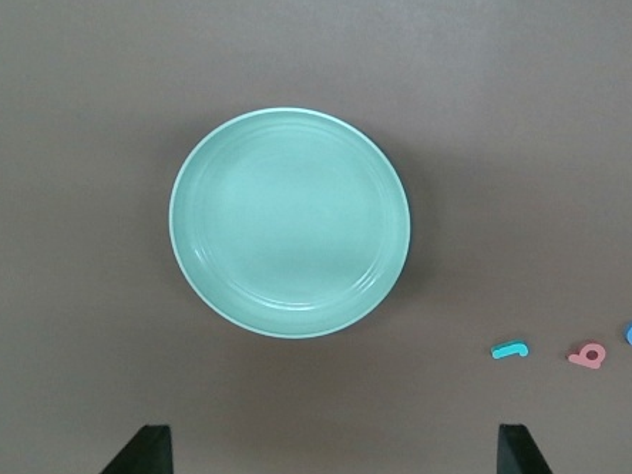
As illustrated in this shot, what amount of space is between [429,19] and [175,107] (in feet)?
0.71

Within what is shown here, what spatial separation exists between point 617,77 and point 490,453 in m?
0.37

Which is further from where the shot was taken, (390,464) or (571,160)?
(390,464)

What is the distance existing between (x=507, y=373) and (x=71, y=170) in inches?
16.91

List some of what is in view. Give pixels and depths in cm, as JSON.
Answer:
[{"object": "green plate", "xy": [289, 222], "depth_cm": 47.8}]

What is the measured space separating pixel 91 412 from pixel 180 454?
0.10 meters

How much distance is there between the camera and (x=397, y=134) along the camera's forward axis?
1.483ft

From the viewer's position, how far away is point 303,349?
0.52 m

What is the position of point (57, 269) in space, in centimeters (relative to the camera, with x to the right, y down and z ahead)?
(-22.9, 2.9, 51.5)

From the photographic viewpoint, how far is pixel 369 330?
50.7 centimetres

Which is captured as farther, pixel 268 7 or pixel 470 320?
pixel 470 320

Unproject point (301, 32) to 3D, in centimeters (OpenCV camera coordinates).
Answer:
(-1.1, -16.1, 43.4)

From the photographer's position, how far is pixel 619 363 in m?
0.50

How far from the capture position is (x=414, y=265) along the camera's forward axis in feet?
1.59

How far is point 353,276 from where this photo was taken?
1.594 feet

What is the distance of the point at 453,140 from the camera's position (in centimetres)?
44.9

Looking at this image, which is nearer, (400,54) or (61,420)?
(400,54)

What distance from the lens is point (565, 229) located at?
0.46m
